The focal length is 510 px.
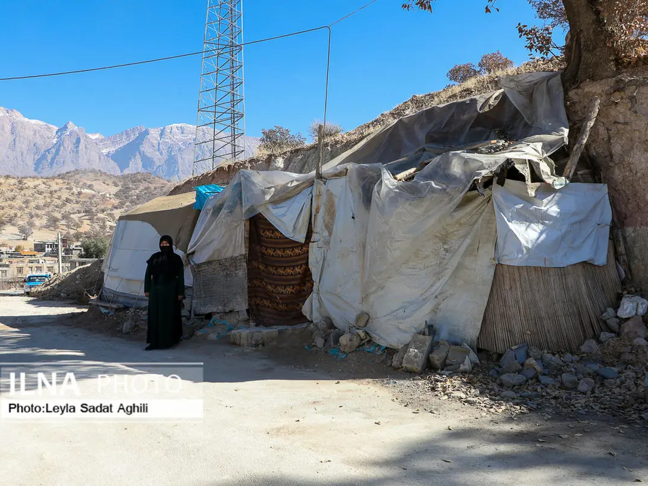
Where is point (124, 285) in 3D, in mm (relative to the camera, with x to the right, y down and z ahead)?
(-3743, 802, 9591)

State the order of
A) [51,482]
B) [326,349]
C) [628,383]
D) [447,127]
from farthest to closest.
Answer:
[447,127] > [326,349] > [628,383] > [51,482]

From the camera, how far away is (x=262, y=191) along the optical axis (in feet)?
22.2

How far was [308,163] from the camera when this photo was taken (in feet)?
43.9

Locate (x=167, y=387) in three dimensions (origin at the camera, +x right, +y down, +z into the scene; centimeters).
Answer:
(-130, 120, 425)

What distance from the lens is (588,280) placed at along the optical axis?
4870mm

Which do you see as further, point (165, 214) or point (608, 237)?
point (165, 214)

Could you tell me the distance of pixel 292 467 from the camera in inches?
104

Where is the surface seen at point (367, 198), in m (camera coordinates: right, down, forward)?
(0.49, -0.50, 5.71)

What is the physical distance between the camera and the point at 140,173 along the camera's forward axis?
6913 centimetres

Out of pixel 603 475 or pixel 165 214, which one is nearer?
pixel 603 475

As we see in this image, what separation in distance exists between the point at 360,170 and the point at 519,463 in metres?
3.75

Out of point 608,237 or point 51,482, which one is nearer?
point 51,482

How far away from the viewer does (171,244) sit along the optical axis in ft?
21.8

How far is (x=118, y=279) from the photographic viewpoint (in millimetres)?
9766

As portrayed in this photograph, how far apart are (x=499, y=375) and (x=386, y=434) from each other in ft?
5.17

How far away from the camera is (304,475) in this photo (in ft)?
8.30

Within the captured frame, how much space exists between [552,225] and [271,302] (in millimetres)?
3746

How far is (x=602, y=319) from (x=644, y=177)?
1.71 m

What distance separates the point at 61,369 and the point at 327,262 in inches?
118

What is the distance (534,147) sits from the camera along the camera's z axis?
4933mm

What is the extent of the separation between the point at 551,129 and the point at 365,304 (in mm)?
2725

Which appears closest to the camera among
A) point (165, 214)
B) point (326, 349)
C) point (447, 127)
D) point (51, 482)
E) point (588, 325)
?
point (51, 482)
